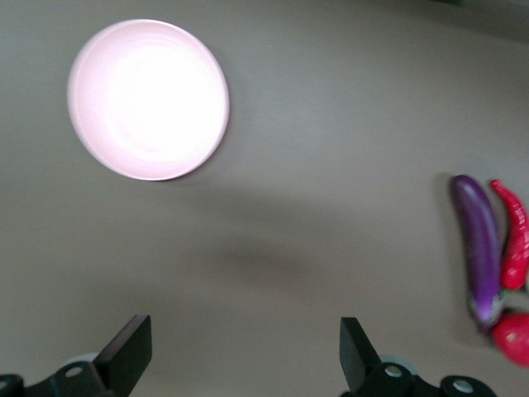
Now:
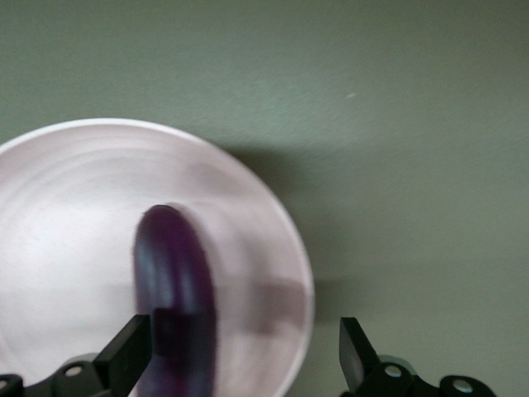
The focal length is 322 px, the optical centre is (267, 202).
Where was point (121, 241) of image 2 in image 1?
[154, 79]
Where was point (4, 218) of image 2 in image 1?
[111, 53]
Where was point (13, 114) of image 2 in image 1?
[126, 14]
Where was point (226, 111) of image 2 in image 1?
[213, 37]
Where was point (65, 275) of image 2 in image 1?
[126, 87]
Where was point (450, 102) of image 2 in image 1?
[313, 60]
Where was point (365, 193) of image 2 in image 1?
[265, 91]
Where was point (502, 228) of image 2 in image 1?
[326, 127]
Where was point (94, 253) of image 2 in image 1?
[141, 81]
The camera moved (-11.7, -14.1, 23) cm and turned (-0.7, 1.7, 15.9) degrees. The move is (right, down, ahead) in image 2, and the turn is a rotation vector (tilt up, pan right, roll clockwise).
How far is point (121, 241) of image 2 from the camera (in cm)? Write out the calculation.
Match in image 1: (154, 79)
Lens distortion: small
Corrected for the turn = (154, 79) rotated by (0.7, -1.7, -15.9) degrees = (112, 111)
Disparity in y = 111 - 241 = -130 px
Pixels from centre = 111 - 202 = -91 px
Depth = (focal length · move down - pixels from centre · move ahead) / disparity = (322 · (-14.1) - (-91) · 23) / (-130) = (-4540.2 - (-2093)) / (-130) = -2447.2 / (-130) = 18.8 cm
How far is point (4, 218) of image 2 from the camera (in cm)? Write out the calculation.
Match in image 1: (111, 53)
Lens distortion: small
Corrected for the turn = (111, 53) rotated by (0.7, -1.7, -15.9) degrees = (62, 97)
Disparity in y = 97 - 218 = -121 px
Pixels from centre = 97 - 202 = -105 px
Depth = (focal length · move down - pixels from centre · move ahead) / disparity = (322 · (-14.1) - (-105) · 23) / (-121) = (-4540.2 - (-2415)) / (-121) = -2125.2 / (-121) = 17.6 cm
